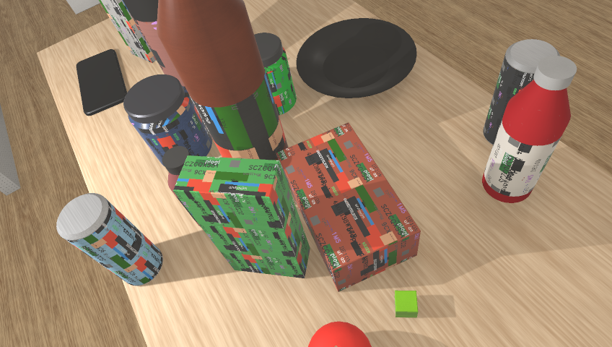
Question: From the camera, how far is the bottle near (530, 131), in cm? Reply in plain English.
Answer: The bottle near (530, 131) sits about 38.9 cm away.

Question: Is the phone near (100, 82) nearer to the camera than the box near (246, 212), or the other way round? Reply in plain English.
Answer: It's the box.

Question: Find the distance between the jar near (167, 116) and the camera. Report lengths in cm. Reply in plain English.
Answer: It's about 51.4 cm away.

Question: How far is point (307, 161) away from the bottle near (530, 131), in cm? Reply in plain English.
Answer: Best guess: 23.5 cm.

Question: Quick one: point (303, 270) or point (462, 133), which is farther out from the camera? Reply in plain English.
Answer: I think point (462, 133).

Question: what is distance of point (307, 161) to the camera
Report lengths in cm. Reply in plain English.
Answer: Roughly 49.1 cm.

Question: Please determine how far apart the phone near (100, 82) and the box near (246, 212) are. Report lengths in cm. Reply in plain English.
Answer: The distance is about 52.1 cm.

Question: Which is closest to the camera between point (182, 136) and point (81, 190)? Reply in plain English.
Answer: Point (182, 136) is in front.

